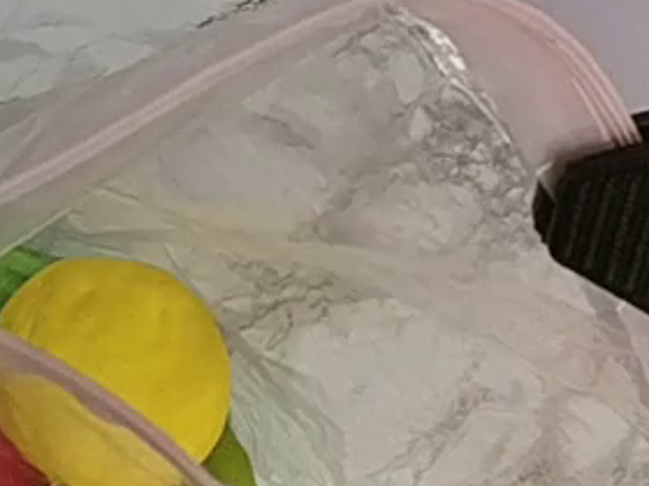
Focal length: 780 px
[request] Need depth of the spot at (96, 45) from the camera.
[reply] About 43.4 centimeters.
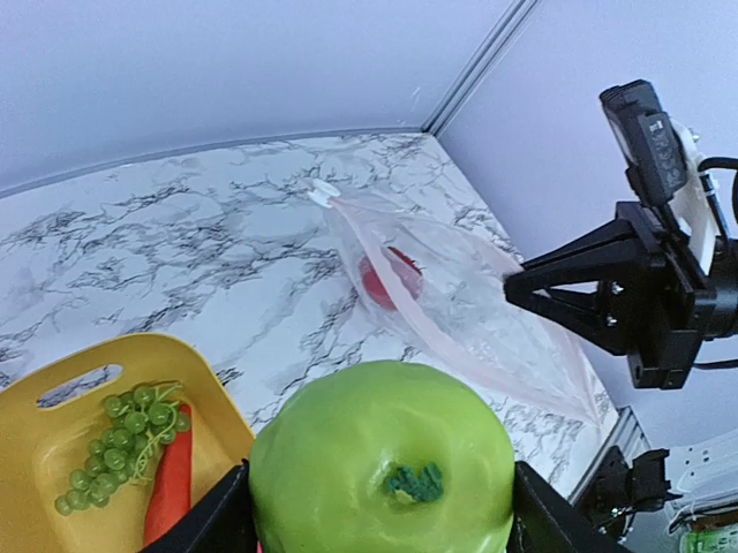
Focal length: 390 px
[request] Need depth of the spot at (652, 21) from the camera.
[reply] About 41.5 centimeters.
